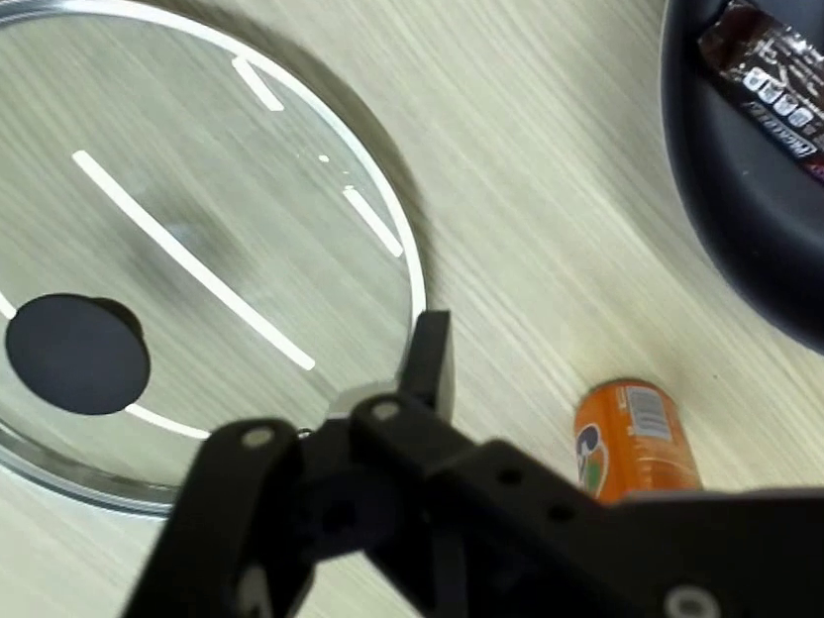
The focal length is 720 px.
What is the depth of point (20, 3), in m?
0.298
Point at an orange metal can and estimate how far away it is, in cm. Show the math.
Pixel: (635, 446)
Endpoints: (575, 446), (682, 430)
Span in the image = sqrt((682 - 575)^2 + (446 - 430)^2) = 108 px
Real span: about 5.3 cm
Depth = focal length * real span / span in the image = 720 * 5.3 / 108 = 35.3 cm
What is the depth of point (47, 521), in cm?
42.3
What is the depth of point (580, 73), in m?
0.316
